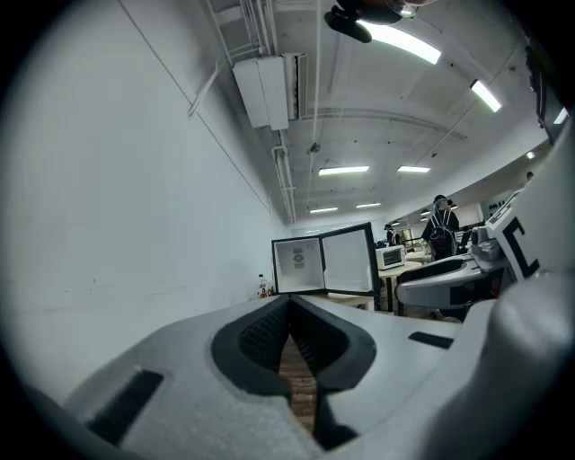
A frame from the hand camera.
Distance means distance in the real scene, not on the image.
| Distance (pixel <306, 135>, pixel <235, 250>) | 2.9 m |
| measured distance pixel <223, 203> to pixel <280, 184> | 2.2 m |
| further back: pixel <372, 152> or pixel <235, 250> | pixel <372, 152> |
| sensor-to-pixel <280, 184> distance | 3.2 m |
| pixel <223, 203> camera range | 1.1 m |
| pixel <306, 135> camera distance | 2.7 m |
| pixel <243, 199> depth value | 1.7 m |
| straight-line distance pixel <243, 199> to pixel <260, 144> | 1.7 m |
